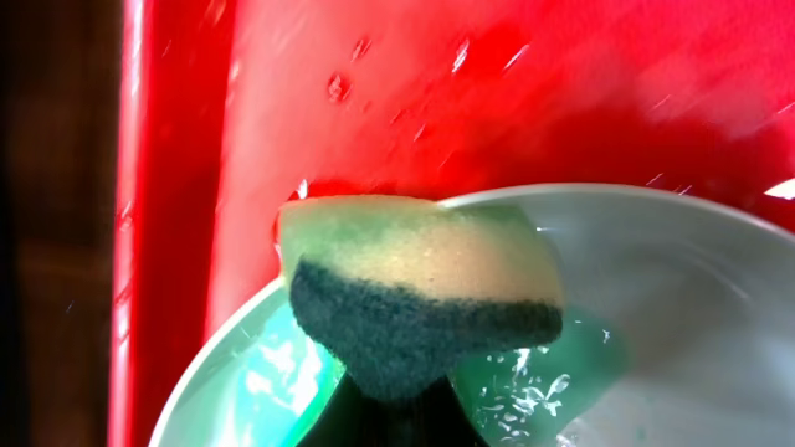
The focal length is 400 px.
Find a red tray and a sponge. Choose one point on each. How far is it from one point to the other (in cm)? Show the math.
Red tray: pixel (442, 98), depth: about 8.7 cm
Sponge: pixel (424, 281), depth: about 7.6 cm
Difference in the image plane: about 3.8 cm
Depth difference = 8.7 - 7.6 = 1.1 cm
Distance = sqrt(difference in the image plane^2 + depth difference^2) = sqrt(3.8^2 + 1.1^2) = 4.0 cm
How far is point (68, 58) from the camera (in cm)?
8.6
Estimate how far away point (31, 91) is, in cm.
8.8
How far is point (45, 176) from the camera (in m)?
0.093
